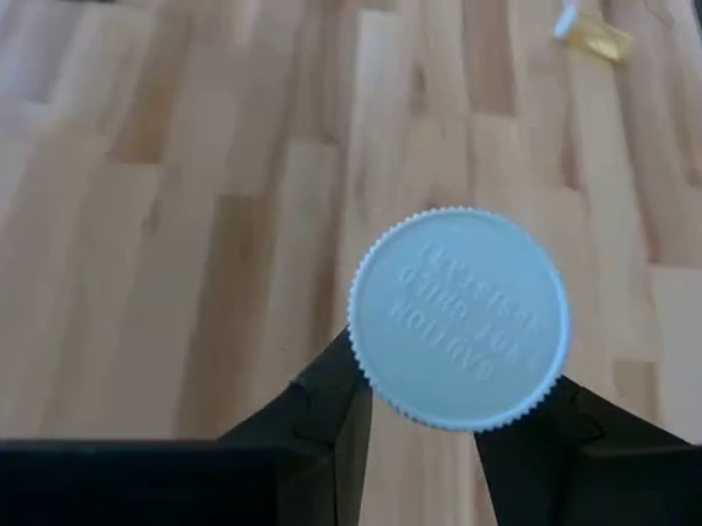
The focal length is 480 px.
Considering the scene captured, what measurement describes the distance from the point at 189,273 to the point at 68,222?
0.091 meters

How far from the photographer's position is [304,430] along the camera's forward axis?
2.41 inches

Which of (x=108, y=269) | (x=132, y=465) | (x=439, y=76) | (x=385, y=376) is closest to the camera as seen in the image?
(x=132, y=465)

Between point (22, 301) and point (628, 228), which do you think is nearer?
point (22, 301)

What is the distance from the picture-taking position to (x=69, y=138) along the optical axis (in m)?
0.351

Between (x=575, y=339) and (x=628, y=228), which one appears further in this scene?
(x=628, y=228)

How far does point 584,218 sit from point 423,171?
0.406ft

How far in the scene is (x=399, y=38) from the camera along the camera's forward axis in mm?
400

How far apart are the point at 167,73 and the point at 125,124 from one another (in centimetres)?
5.5

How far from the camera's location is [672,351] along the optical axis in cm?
30.1

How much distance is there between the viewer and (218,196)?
337mm

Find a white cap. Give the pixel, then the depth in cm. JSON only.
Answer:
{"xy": [461, 317], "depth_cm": 6.1}

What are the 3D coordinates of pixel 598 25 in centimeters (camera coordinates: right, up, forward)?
(22.3, 21.4, 41.0)

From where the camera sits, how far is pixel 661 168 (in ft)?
1.173

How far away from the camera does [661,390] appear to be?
29.1 cm

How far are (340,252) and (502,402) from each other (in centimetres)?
26.6

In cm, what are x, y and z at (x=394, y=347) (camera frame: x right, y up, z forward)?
(0.6, -1.1, 6.0)

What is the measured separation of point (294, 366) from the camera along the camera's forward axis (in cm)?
29.3
